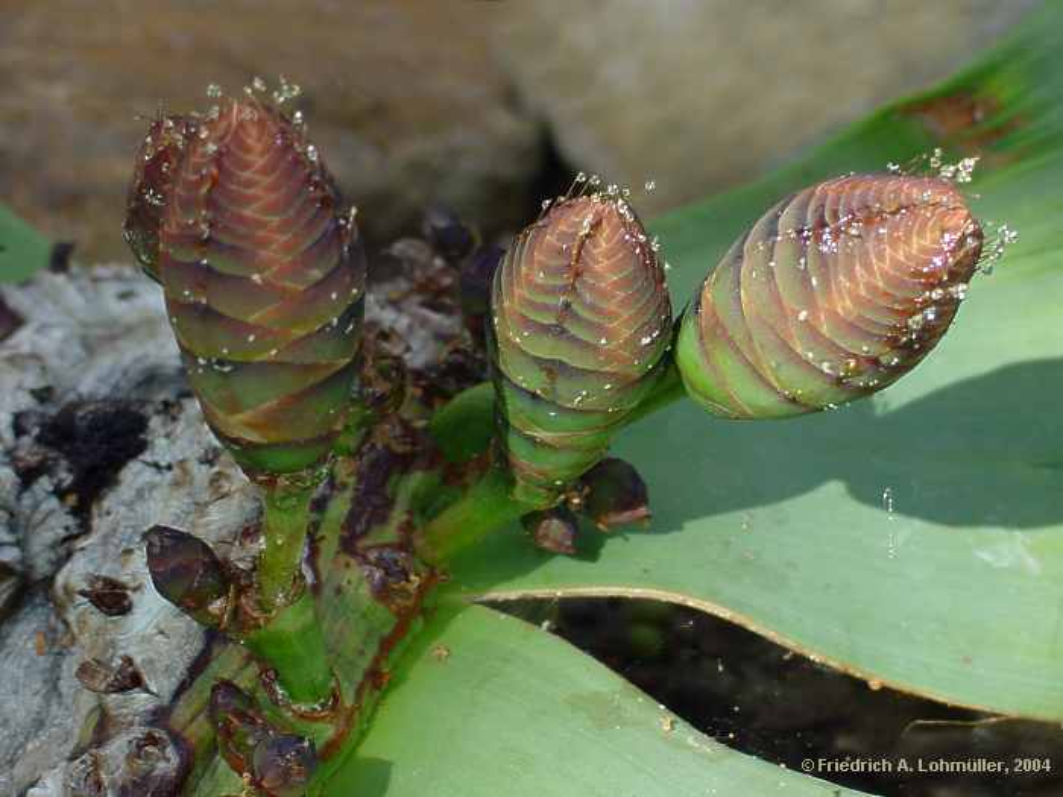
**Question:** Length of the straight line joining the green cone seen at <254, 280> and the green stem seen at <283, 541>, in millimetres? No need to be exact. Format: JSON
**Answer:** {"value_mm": 29}

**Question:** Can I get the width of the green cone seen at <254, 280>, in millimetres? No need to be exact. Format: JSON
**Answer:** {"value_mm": 14}

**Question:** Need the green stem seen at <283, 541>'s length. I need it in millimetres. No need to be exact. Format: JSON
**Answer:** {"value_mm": 10}

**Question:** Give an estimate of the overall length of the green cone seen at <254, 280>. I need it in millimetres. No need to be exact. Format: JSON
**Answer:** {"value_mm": 25}

